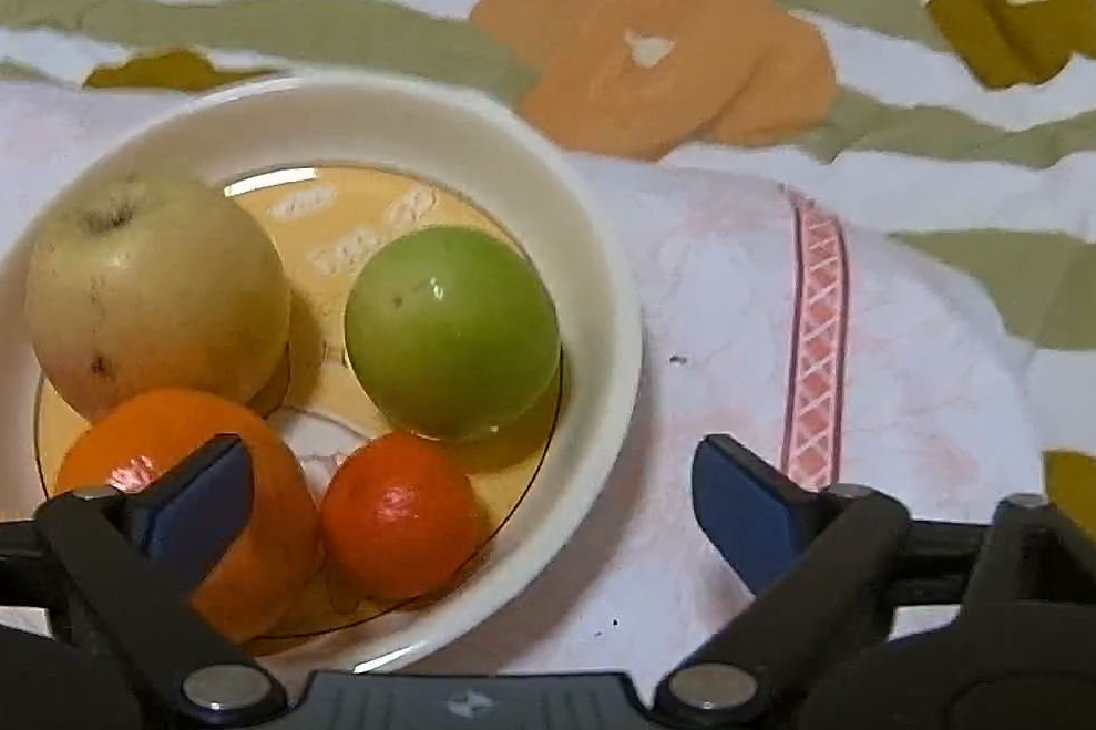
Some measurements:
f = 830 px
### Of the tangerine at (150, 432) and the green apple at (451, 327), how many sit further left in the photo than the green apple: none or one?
One.

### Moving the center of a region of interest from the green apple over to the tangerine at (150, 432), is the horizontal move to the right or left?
Left.

